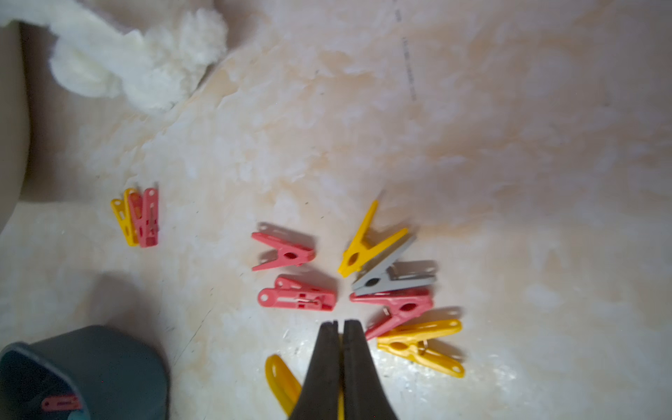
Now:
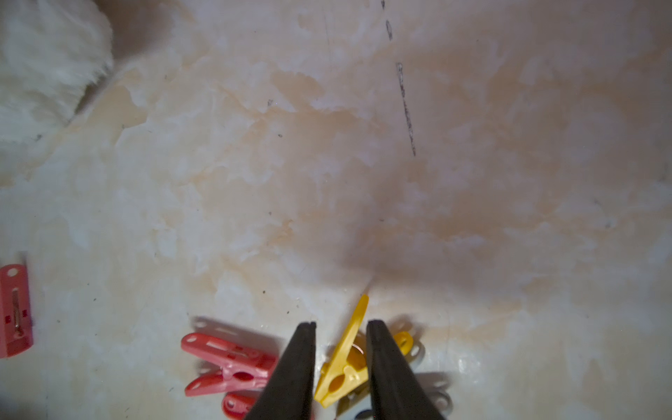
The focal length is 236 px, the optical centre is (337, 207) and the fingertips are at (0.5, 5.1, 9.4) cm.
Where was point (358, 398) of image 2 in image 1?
[368, 269]
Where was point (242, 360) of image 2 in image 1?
[290, 245]
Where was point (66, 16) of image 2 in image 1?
[209, 22]
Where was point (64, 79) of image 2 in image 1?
[200, 60]
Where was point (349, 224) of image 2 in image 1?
[367, 152]
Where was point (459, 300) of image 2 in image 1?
[445, 204]
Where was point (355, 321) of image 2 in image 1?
[367, 218]
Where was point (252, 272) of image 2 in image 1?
[299, 189]
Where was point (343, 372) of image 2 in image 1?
[358, 251]
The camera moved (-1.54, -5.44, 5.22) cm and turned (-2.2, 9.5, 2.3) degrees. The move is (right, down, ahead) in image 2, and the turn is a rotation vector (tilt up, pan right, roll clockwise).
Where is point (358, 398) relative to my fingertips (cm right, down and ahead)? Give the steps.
In image 1: (368, 269)
Lens distortion: small
Corrected for the turn = (368, 269) rotated by (2.2, -9.5, -2.3) degrees = (331, 258)
Shift in y = 258 − 398 = -140 px
Pixels from centre = 258 − 207 = 51 px
Depth = (focal length × move down − pixels from centre × move ahead) ÷ shift = (236 × (-5.44) − 51 × 5.22) ÷ (-140) = (-1283.84 − 266.22) ÷ (-140) = -1550.06 ÷ (-140) = 11.1 cm
Right of the camera ≈ 1.0 cm
Down from the camera ≈ 8.4 cm
From the fingertips = (right, down, depth) − fingertips = (1.0, 8.4, 11.1) − (0.5, 5.1, 9.4) = (0.5, 3.3, 1.7) cm
Would closing now pinch that exact spot? no
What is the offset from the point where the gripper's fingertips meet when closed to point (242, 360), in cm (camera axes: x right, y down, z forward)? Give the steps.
In image 1: (290, 245)
Lens distortion: small
Corrected for the turn = (290, 245) rotated by (2.2, -9.5, -2.3) degrees = (249, 240)
Shift in y = 240 − 360 = -120 px
Pixels from centre = 240 − 207 = 33 px
Depth = (focal length × move down − pixels from centre × move ahead) ÷ shift = (236 × (-5.44) − 33 × 5.22) ÷ (-120) = (-1283.84 − 172.26) ÷ (-120) = -1456.1 ÷ (-120) = 12.1 cm
Right of the camera ≈ -4.9 cm
Down from the camera ≈ 7.4 cm
From the fingertips = (right, down, depth) − fingertips = (-4.9, 7.4, 12.1) − (0.5, 5.1, 9.4) = (-5.4, 2.3, 2.7) cm
Would closing now pinch that exact spot? no
